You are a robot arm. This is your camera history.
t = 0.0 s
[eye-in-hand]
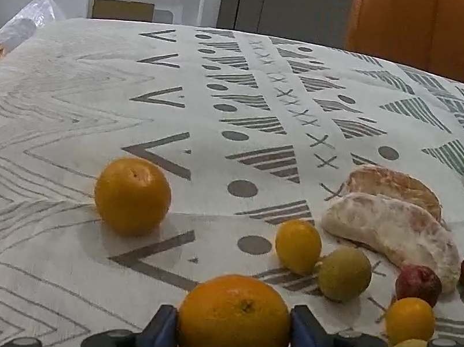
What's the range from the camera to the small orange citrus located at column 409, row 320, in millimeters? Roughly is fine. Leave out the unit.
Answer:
184
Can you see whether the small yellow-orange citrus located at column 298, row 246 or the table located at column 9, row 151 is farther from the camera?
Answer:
table
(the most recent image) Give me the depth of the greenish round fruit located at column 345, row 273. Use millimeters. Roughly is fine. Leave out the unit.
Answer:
201
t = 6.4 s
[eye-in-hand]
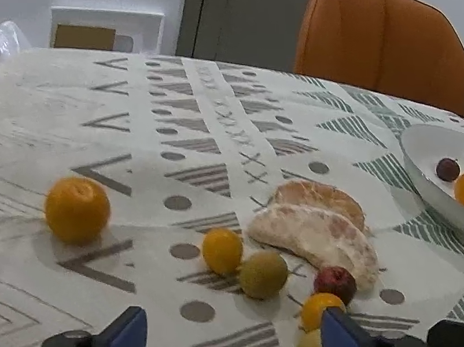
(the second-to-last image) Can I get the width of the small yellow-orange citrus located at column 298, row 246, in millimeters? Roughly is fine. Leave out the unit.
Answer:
24
